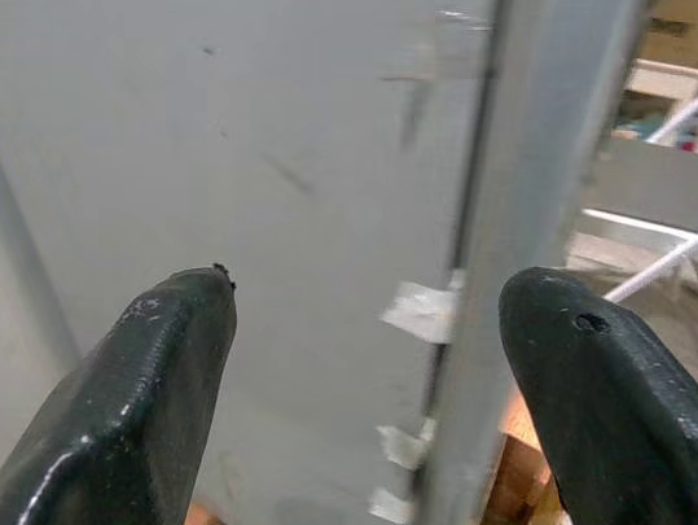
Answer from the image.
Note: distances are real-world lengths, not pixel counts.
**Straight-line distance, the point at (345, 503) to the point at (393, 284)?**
10.7 in.

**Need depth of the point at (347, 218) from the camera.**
11.8 in.

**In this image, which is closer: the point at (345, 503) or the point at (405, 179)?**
The point at (405, 179).

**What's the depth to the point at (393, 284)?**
12.2 in.

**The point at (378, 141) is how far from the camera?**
10.4 in.

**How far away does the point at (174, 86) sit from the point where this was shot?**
12.4 in.

